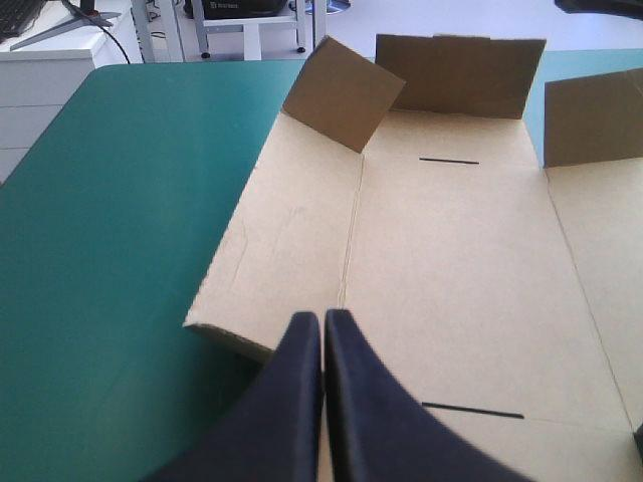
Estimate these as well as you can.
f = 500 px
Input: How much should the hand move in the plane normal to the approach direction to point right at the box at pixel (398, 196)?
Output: right: 7.7 centimetres, down: 7.4 centimetres
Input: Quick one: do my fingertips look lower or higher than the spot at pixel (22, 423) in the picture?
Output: higher
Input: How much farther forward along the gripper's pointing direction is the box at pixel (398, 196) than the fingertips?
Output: 33.7 centimetres
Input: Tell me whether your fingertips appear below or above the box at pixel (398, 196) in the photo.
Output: below
